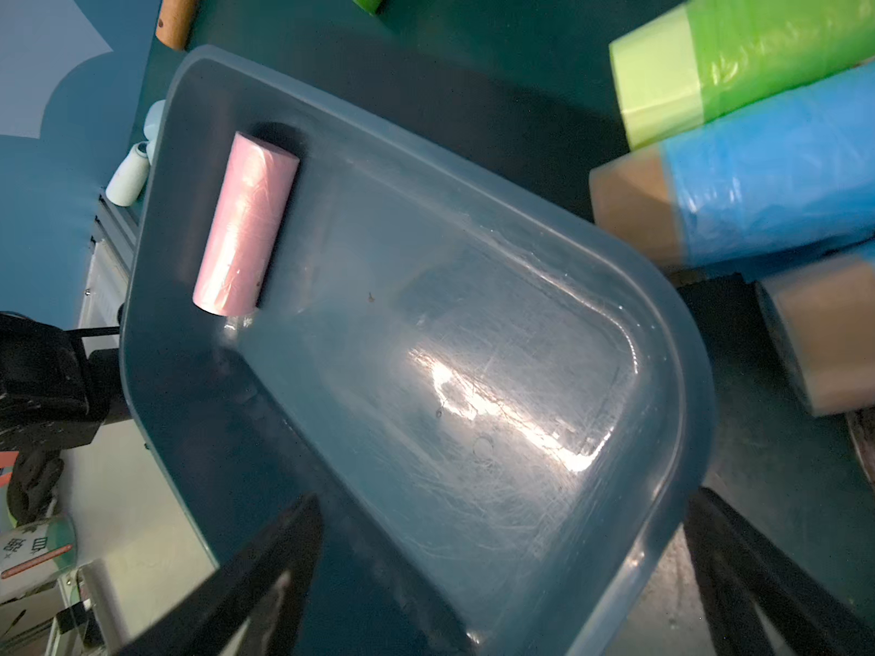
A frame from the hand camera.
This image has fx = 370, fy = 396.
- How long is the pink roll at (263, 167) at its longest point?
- 0.128 m.
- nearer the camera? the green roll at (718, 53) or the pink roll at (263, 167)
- The green roll.
